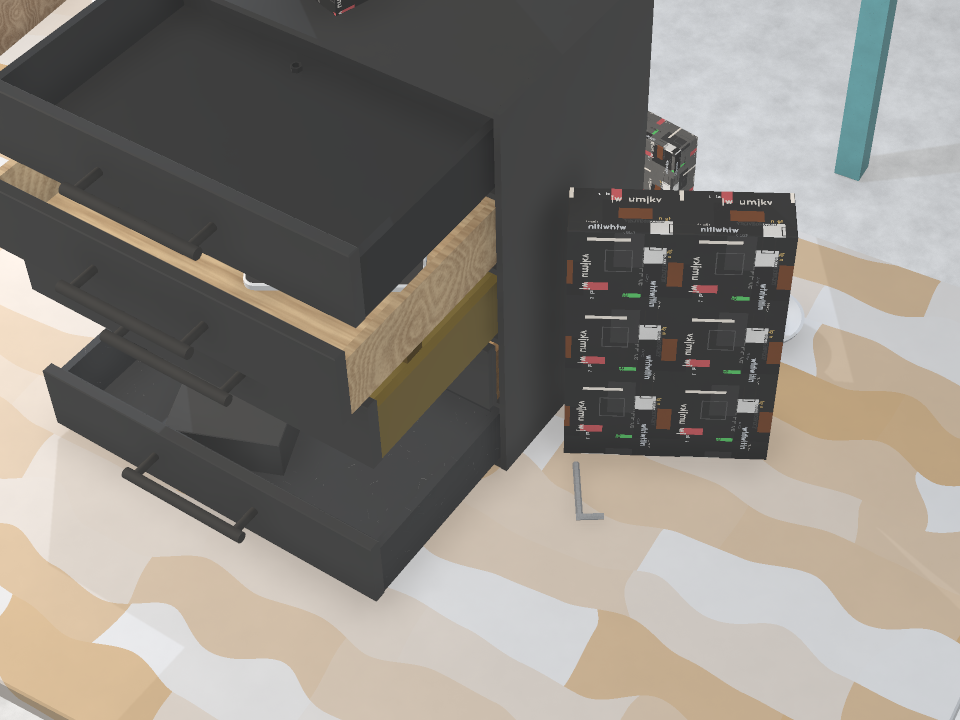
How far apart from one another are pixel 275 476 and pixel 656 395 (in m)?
0.359

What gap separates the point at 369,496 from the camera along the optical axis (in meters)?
1.678

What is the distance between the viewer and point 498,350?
1591 mm

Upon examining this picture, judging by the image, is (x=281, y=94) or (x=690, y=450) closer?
(x=281, y=94)

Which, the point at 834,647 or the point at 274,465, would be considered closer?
the point at 834,647

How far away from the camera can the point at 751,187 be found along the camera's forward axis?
335.0 centimetres

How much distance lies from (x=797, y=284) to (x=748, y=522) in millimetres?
315

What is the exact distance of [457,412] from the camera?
1745mm

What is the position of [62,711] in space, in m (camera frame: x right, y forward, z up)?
(-0.351, 1.540, -0.295)

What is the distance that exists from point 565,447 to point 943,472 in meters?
0.350

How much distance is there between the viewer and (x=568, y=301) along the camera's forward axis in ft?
5.153

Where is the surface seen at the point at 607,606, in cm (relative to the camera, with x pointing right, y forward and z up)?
(11.1, 160.0, -21.5)

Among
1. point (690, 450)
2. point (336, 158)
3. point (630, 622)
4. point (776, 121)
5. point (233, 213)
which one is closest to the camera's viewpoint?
point (233, 213)

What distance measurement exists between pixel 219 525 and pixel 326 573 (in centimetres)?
10.3

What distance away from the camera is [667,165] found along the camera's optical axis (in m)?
1.775

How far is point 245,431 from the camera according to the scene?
5.501 ft

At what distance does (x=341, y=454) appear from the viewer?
1.713 meters
